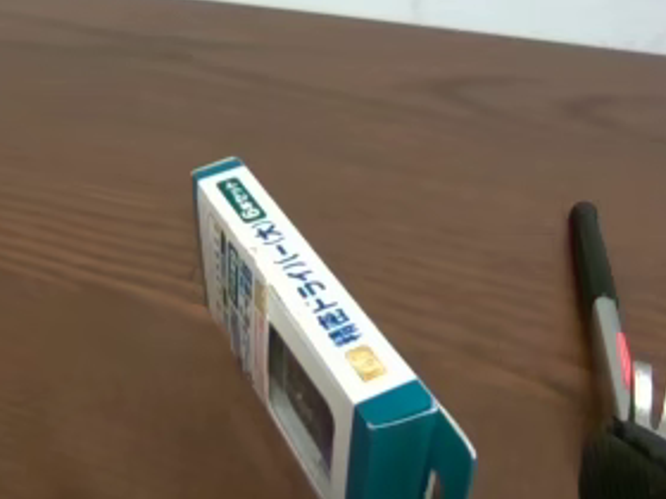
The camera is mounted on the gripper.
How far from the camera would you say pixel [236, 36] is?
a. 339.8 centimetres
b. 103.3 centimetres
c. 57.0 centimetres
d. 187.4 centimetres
c.
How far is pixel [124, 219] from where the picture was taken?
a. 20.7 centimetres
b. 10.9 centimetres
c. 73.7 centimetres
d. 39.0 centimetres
d.
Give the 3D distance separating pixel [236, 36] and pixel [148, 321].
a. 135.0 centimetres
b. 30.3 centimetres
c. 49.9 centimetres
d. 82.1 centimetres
b.
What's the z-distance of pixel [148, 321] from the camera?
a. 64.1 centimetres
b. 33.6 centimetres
b.
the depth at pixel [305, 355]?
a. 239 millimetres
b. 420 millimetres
a.
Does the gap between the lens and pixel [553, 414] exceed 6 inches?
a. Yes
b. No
a.
